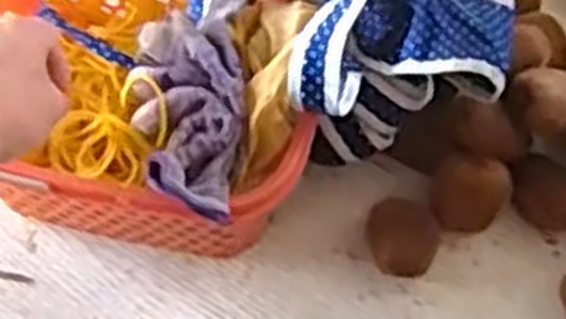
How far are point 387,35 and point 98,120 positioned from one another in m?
0.190

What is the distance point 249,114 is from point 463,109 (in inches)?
7.03

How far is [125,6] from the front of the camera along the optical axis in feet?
2.395

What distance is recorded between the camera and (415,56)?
66.2 cm

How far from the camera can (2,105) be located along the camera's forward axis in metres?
0.517

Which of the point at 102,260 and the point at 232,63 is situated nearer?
the point at 232,63

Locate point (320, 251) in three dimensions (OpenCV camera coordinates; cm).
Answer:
(2.6, 6.2, 73.8)

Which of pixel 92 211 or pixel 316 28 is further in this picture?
pixel 92 211

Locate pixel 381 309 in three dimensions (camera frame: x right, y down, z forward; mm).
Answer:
(65, 98, 716)

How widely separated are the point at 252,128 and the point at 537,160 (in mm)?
217

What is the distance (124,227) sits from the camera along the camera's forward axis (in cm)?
69.2

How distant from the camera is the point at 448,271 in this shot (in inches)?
28.88

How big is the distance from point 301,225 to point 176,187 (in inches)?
6.87

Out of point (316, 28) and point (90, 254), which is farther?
point (90, 254)

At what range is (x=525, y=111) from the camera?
0.705 m

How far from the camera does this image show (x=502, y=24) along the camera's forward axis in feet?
2.226

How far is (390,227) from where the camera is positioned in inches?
27.59

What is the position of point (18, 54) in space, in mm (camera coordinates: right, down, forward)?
(-140, -55, 555)

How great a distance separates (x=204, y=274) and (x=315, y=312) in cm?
7.8

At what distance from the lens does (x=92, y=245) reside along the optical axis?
736 mm

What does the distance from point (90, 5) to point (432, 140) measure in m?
0.254
